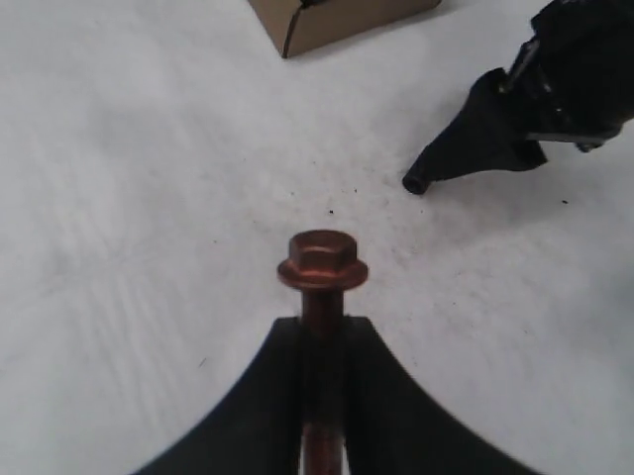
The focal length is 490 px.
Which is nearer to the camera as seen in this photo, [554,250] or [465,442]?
[465,442]

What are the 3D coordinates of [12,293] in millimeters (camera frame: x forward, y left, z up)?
(259, 160, -41)

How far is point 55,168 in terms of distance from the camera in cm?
28.6

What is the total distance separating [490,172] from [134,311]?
10.49 inches

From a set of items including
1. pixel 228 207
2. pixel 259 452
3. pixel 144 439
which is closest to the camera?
pixel 259 452

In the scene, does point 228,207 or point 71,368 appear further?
point 228,207

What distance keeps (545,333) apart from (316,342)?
11.45 inches

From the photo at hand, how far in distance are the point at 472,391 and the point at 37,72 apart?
0.332m

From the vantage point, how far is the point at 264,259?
0.302 m

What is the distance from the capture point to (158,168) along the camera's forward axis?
302 millimetres

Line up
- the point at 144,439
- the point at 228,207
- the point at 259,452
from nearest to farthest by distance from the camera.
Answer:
the point at 259,452, the point at 144,439, the point at 228,207

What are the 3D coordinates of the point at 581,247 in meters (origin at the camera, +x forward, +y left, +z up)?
(0.371, -0.198, -0.024)

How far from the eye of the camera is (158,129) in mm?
311

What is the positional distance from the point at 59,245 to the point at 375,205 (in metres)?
0.194

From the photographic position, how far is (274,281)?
11.77 inches

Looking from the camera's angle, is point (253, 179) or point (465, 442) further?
point (253, 179)

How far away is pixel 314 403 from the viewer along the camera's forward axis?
0.101m

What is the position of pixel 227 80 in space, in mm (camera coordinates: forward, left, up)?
(336, 62, 93)

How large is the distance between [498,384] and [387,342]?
0.079 metres

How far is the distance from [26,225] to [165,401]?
4.86 inches

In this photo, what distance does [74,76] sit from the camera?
0.305 metres

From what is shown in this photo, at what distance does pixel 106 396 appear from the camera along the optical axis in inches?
10.05

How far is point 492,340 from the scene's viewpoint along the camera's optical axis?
0.325m
